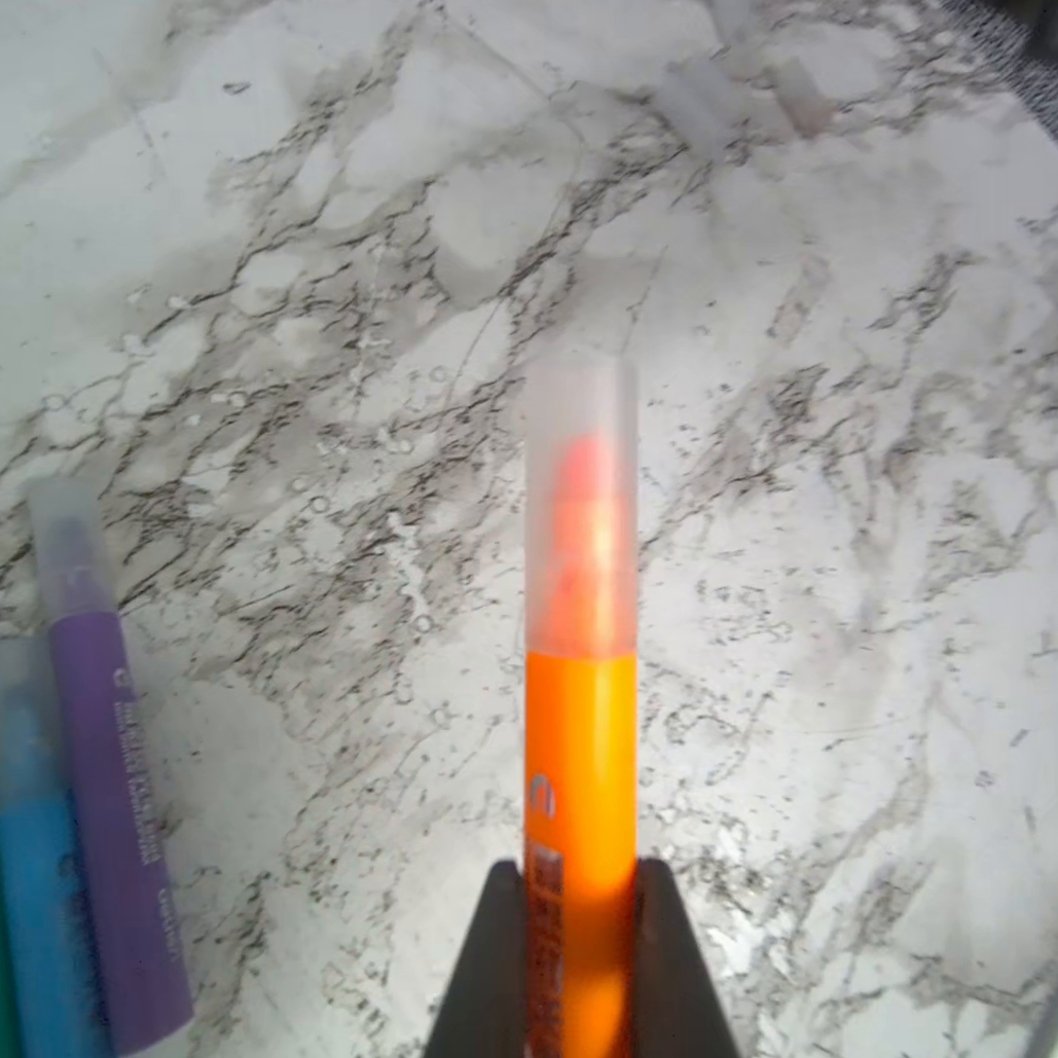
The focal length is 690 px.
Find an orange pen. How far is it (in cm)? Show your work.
Location: (592, 814)
Opposite edges: (525, 733), (635, 733)
Size in the image = 635 − 525 = 110 px
Physical size ≈ 1.4 cm
Depth = focal length × physical size ÷ size in the image = 690 × 1.4 ÷ 110 = 8.8 cm
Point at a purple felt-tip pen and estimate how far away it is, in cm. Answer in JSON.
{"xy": [147, 990], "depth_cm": 15.2}
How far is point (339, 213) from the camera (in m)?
0.25
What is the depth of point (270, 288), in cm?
23.0
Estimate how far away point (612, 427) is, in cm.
8.8
